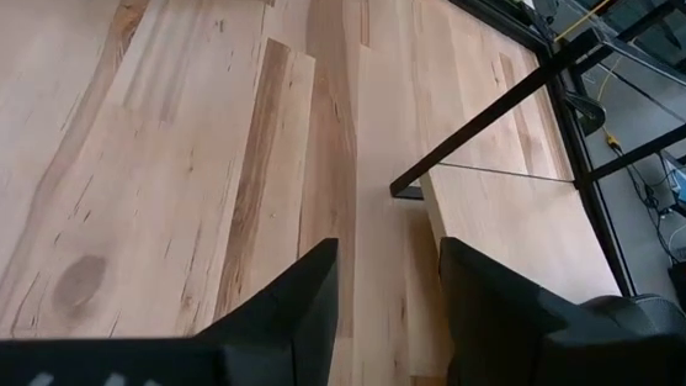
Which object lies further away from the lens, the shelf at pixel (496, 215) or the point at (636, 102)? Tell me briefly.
The point at (636, 102) is further.
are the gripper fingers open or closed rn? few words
open, with a gap between them
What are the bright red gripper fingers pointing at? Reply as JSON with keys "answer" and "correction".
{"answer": "the wooden surface", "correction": "the gripper fingers are black, not bright red"}
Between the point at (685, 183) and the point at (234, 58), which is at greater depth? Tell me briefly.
The more distant is the point at (685, 183).
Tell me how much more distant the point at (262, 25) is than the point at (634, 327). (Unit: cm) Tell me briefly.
It's 10.5 cm deeper.
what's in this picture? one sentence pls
A wrist-camera view of black gripper fingers over a wood-plank surface, with a pale wooden board and black metal frame on the right and cables beyond it.
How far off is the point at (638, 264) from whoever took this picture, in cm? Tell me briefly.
Around 239.1 cm.
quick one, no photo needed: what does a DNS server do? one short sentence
It translates domain names into IP addresses.
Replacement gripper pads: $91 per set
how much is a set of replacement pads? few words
$91 per set
